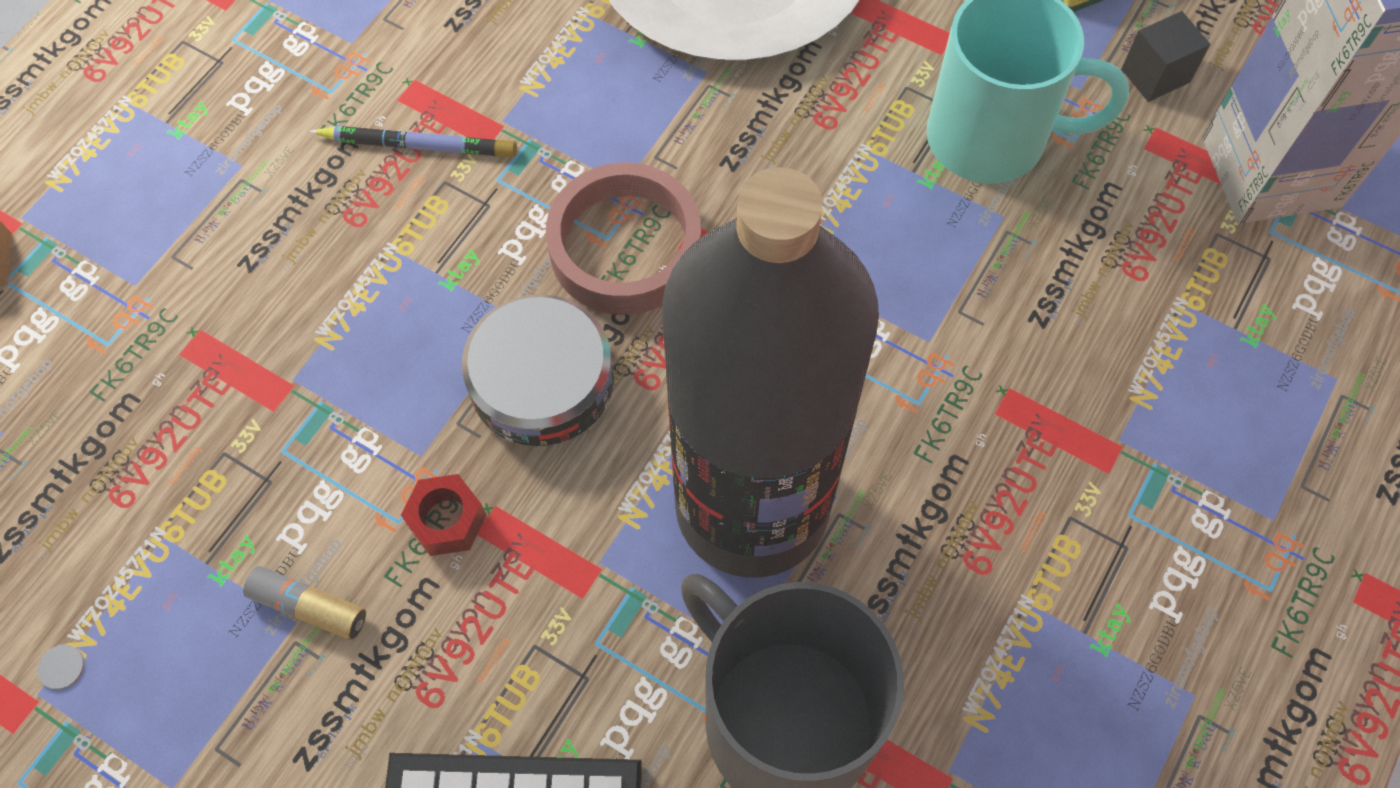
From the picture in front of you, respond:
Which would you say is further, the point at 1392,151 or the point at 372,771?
the point at 1392,151

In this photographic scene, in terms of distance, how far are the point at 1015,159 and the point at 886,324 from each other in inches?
5.25

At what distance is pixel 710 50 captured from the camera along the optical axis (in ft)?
2.805

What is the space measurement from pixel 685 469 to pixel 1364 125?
0.437 m

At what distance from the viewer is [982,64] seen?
2.750 ft

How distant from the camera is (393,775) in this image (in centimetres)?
66.9

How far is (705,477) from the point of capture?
1.997ft

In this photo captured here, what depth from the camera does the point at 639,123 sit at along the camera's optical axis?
33.55 inches

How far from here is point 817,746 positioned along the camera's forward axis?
2.243ft

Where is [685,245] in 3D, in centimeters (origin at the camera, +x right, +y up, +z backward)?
(-0.9, 8.9, -78.6)

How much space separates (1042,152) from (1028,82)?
0.152 feet

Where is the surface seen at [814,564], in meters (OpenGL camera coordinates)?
(0.064, -0.095, -0.729)

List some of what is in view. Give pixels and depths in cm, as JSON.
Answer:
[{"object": "battery", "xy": [304, 602], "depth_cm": 70.3}, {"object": "can", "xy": [538, 370], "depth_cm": 74.0}]

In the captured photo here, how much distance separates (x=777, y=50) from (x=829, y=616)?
15.53 inches

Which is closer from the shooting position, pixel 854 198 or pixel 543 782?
pixel 543 782

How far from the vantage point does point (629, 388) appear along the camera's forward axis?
0.774m

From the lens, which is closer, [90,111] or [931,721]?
[931,721]

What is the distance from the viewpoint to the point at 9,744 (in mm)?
690
